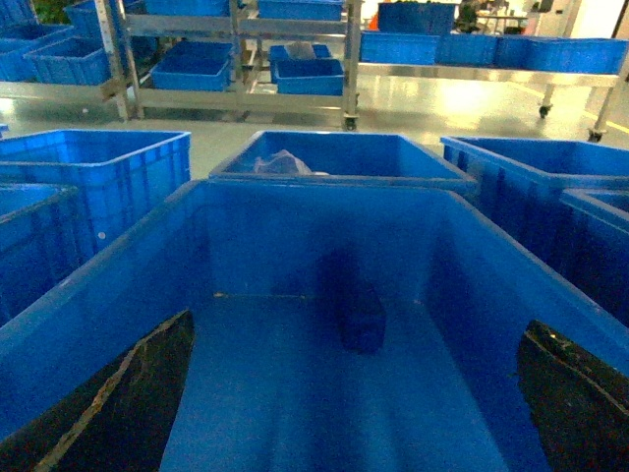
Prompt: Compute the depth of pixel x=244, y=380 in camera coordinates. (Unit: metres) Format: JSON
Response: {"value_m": 0.395}

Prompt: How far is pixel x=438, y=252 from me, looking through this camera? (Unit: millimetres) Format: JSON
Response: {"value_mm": 481}

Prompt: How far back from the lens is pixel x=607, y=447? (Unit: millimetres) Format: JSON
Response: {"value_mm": 71}

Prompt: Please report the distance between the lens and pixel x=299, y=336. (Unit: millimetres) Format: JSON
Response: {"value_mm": 459}

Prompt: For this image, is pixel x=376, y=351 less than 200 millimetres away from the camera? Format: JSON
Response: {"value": false}

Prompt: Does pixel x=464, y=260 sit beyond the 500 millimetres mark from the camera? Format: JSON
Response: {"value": false}

